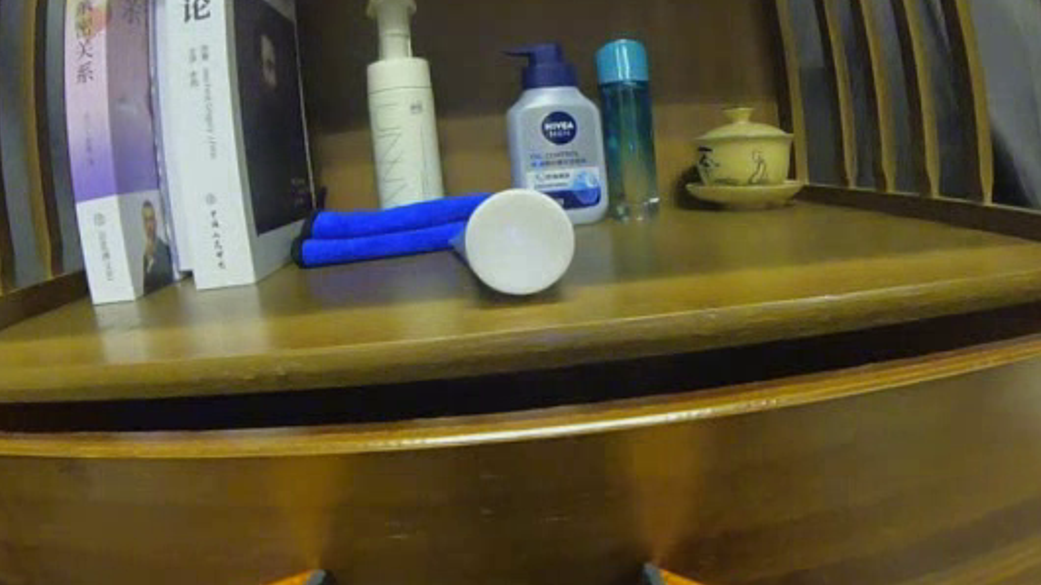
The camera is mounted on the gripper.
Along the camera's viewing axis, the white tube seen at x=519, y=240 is 0.212 m out.
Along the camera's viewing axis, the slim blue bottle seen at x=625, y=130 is 0.415 m out.
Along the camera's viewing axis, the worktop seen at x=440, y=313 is 0.219 m out.
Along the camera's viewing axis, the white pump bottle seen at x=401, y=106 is 0.398 m out.
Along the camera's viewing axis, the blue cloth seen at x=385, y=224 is 0.354 m out.
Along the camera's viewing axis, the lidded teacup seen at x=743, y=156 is 0.417 m out.
